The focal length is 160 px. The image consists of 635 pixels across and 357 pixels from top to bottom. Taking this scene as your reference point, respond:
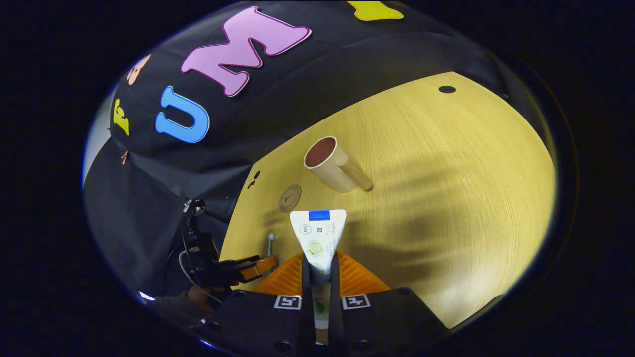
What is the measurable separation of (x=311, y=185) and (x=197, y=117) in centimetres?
56.9

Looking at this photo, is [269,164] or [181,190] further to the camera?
[181,190]

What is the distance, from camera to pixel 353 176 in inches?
9.66

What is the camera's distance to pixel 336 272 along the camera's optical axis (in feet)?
0.319

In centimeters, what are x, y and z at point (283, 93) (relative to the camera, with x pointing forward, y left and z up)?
(44.1, 11.3, 33.3)

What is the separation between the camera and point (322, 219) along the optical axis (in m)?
0.120

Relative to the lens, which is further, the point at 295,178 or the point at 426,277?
the point at 295,178

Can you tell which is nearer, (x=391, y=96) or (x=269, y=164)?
(x=391, y=96)

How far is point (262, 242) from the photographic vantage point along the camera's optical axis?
0.436m

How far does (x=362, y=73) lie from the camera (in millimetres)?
367

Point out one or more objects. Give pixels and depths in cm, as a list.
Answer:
- white toothpaste tube [318,238]: 11.5 cm
- coaster [289,198]: 45.6 cm
- cup [331,162]: 25.5 cm
- toothbrush [271,240]: 41.0 cm

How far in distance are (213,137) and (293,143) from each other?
384 millimetres

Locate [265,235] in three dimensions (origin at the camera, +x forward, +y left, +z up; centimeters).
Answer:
(44.6, 16.1, -18.3)

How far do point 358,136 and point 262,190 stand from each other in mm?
445

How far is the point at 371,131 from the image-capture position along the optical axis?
36.8 cm

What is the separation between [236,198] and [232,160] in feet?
1.240

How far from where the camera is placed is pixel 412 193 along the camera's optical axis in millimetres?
219

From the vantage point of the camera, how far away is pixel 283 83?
0.402 metres
